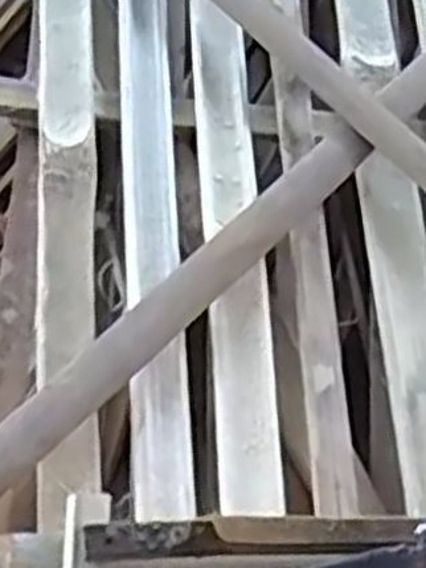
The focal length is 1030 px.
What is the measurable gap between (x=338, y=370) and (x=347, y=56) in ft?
0.66

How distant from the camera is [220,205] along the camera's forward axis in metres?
0.53

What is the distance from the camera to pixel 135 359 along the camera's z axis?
1.514 ft

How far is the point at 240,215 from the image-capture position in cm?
51.0

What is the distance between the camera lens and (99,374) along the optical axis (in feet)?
1.49

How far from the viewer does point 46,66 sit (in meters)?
0.55

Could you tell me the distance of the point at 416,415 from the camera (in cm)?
48.6

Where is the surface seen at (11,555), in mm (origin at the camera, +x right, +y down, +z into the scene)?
(-80, 108, 413)

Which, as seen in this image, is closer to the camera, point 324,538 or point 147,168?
point 324,538

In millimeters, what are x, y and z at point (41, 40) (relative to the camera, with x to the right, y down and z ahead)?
(-89, -127, 562)

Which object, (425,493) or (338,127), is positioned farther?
(338,127)

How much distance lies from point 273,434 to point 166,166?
0.500ft

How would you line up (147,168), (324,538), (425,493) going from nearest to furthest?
(324,538) < (425,493) < (147,168)

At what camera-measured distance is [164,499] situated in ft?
1.45

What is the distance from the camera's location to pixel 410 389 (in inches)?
19.39

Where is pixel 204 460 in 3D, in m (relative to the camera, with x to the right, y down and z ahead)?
(-0.004, 0.079, 0.461)

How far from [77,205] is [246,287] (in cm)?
9.0

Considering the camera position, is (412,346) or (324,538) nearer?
(324,538)

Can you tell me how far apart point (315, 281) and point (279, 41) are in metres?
0.14

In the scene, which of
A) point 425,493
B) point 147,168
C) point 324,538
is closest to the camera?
point 324,538

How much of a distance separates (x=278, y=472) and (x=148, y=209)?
15.0 cm

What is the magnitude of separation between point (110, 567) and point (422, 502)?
0.15 meters

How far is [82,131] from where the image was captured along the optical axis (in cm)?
52.8
